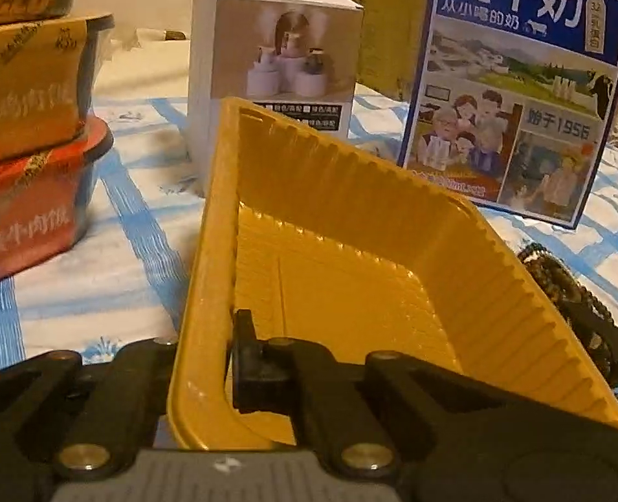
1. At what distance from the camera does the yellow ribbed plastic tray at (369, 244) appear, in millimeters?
353 millimeters
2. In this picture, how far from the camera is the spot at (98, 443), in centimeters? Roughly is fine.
6 centimeters
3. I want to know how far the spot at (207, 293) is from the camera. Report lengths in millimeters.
138 millimeters
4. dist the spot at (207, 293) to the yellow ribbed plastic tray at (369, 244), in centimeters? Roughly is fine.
23 centimeters
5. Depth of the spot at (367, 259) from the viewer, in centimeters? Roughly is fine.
35 centimeters
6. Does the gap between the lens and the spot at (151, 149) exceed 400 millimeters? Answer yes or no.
Yes
